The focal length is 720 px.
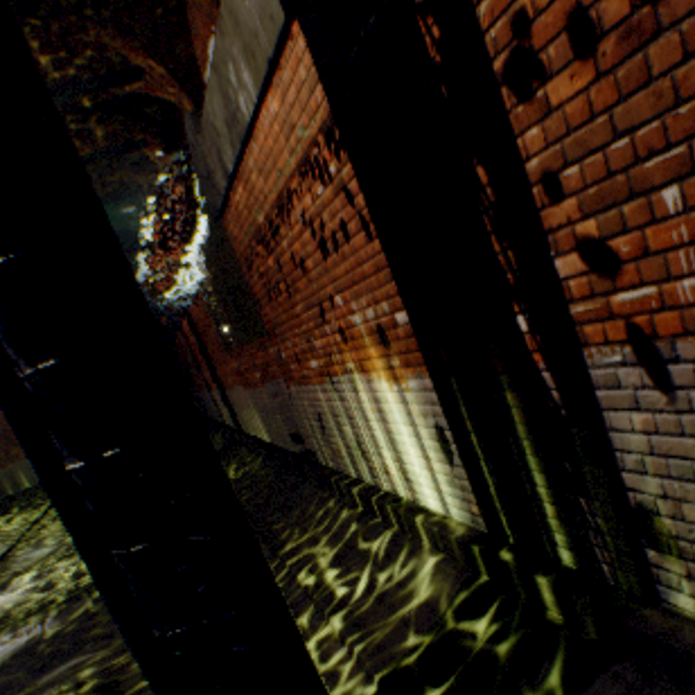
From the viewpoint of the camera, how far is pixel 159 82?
19.0 m

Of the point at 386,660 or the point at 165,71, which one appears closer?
the point at 386,660

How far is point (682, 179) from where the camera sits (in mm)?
2289

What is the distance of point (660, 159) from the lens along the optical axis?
236 centimetres

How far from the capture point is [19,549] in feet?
71.7

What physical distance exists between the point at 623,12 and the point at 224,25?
14.9 feet

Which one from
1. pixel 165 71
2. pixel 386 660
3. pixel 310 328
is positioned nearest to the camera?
pixel 386 660

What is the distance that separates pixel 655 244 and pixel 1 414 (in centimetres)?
3526

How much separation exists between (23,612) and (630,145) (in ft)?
45.1

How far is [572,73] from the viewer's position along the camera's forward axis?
2647 mm

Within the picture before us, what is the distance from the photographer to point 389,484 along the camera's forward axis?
727cm

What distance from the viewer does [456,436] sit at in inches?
195

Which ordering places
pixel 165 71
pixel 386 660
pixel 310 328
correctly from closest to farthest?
pixel 386 660 → pixel 310 328 → pixel 165 71

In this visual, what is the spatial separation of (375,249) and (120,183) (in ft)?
79.7

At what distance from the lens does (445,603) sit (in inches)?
195

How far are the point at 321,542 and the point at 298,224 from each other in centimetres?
362

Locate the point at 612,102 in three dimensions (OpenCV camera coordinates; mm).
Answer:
(889, -780, 2494)

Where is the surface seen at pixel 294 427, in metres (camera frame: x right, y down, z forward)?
(-0.86, 1.46, 12.56)

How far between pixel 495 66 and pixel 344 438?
584cm

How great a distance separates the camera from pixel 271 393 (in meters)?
12.5

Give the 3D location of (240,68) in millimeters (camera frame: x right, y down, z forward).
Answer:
(-783, -2094, 6353)
